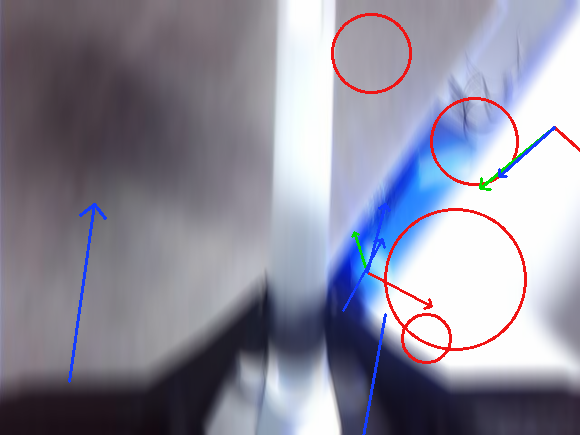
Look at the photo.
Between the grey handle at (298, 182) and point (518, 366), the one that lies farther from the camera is point (518, 366).
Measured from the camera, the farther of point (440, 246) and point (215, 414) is point (440, 246).
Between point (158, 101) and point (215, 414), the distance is 20.4 cm.
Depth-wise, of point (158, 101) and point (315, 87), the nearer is point (315, 87).
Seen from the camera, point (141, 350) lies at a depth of 24.9 cm.
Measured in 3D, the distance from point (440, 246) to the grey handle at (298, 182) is 17.8 cm.
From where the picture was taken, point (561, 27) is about 26.2 cm away.
